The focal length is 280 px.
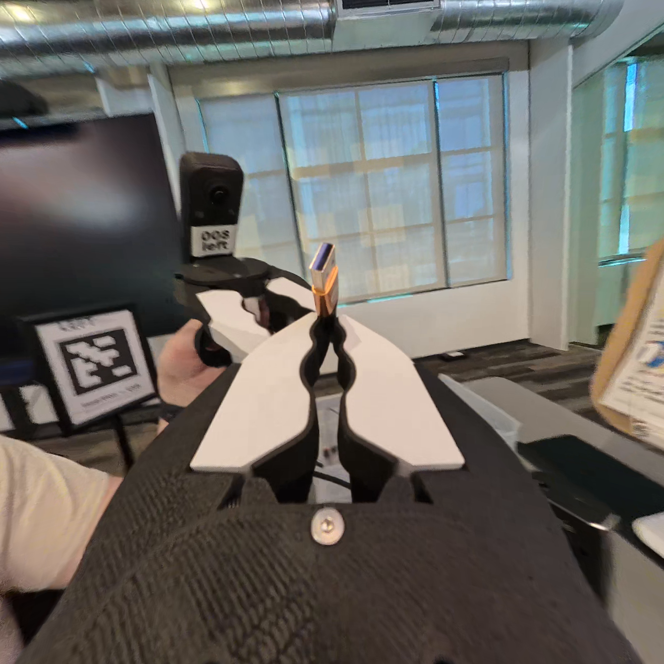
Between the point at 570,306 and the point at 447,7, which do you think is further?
the point at 570,306

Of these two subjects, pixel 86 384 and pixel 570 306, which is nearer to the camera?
pixel 86 384

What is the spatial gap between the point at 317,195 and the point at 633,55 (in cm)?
347.6

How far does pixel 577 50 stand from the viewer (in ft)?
7.843

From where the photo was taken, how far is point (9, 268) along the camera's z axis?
120.7cm

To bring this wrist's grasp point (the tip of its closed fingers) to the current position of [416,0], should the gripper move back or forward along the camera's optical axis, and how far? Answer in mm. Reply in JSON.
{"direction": "forward", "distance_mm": 1623}

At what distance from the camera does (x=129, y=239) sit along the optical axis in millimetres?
1244

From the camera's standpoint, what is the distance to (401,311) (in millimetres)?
3008

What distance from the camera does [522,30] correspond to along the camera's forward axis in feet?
6.885

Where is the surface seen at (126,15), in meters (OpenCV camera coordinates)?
(-1.251, -1.922, 1.693)

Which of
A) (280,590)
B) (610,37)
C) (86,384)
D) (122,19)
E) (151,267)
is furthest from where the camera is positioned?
(610,37)

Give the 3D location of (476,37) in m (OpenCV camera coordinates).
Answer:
(1.092, -2.234, 2.111)

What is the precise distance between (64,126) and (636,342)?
6.156 ft

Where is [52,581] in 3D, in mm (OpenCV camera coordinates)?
(-281, 250, 279)

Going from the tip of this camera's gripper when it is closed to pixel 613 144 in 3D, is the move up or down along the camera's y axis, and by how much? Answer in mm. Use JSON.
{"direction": "up", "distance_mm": 2019}

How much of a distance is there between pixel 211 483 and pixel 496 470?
6.4 centimetres

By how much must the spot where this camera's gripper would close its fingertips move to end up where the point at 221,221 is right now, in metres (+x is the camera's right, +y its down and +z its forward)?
(-0.090, -0.085, 0.085)

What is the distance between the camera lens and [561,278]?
2.732 metres

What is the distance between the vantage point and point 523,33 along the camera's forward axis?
2.131m

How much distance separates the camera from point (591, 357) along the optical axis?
257.6 centimetres

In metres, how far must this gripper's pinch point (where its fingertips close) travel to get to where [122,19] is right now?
2.763

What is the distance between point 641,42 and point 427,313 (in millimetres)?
2480

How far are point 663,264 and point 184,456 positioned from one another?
47.6 centimetres

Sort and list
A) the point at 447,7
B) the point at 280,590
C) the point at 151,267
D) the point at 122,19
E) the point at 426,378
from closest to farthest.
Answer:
the point at 280,590, the point at 426,378, the point at 151,267, the point at 122,19, the point at 447,7

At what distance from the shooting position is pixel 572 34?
221.1 centimetres

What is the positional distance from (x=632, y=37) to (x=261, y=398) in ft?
12.007

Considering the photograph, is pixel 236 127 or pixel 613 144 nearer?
pixel 236 127
